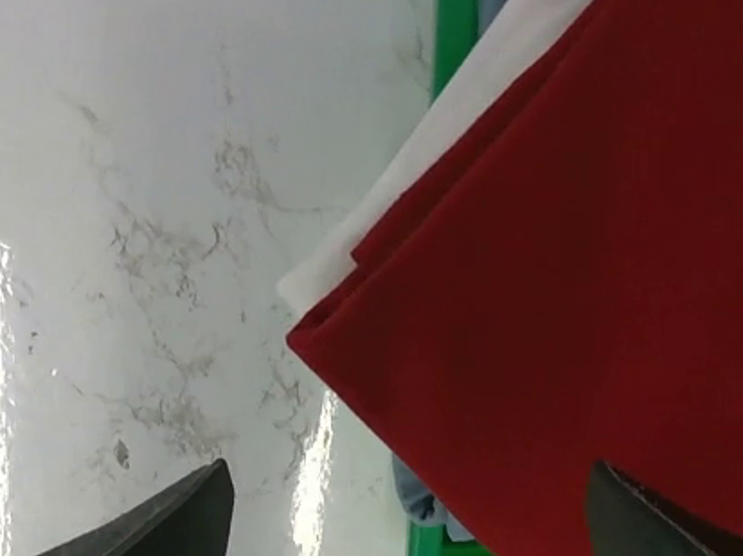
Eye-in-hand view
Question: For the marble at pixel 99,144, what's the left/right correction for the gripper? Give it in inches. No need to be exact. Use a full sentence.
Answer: Compared with the fingertips, the marble at pixel 99,144 sits off to the side by 4 in to the left.

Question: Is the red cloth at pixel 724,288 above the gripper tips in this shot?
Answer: Yes.

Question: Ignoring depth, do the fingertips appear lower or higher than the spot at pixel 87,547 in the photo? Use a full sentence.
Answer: The fingertips are higher in the photo.

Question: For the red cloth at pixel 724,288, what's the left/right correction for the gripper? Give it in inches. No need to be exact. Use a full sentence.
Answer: Compared with the fingertips, the red cloth at pixel 724,288 sits off to the side by 4 in to the right.

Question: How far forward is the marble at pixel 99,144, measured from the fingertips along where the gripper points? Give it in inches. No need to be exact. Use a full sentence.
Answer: Only counting the approach direction, the marble at pixel 99,144 is forward of the fingertip plane by 6 in.

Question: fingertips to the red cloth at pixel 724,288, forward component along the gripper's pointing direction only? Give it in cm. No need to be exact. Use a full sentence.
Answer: Projected onto the approach axis, the distance from the fingertips to the red cloth at pixel 724,288 comes to 7 cm.

